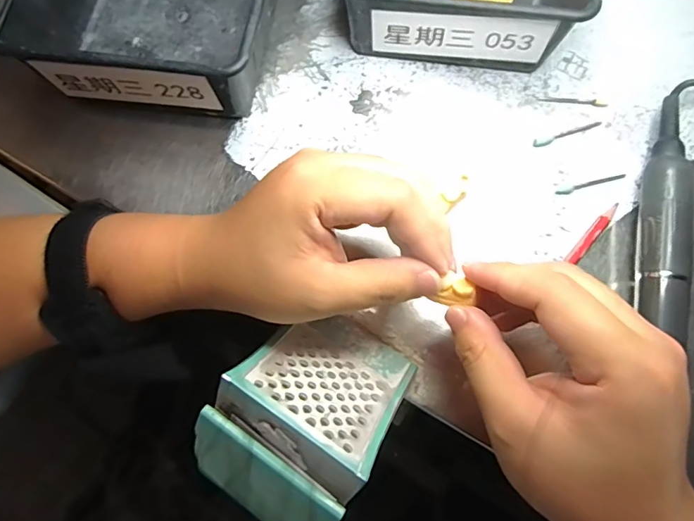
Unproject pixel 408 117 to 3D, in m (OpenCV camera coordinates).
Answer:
(0.043, -0.100, 0.327)

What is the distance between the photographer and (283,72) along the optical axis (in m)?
0.34

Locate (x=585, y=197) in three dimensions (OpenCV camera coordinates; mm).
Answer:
(154, -41, 306)

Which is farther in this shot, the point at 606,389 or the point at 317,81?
the point at 317,81

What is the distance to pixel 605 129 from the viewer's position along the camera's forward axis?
322mm

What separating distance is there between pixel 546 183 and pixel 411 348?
142 millimetres

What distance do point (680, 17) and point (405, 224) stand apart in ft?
1.01

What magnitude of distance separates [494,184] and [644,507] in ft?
0.64

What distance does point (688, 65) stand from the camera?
33.5 cm

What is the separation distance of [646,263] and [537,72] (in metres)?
0.15

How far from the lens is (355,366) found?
0.27 m

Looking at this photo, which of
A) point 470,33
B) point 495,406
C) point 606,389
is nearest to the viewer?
point 606,389

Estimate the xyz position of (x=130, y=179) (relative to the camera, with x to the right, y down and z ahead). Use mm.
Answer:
(-146, -55, 316)

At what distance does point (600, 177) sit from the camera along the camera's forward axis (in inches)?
12.21

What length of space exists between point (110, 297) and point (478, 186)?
0.753ft

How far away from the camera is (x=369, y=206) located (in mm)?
203

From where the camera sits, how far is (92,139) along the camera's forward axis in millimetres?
322

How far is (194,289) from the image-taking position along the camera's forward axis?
9.12 inches

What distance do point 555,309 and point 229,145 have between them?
0.758ft

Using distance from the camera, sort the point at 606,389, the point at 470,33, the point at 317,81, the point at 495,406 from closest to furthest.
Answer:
the point at 606,389
the point at 495,406
the point at 470,33
the point at 317,81

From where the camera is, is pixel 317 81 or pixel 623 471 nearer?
pixel 623 471

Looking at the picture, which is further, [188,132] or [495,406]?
[188,132]

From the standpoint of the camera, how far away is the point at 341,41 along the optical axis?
344mm
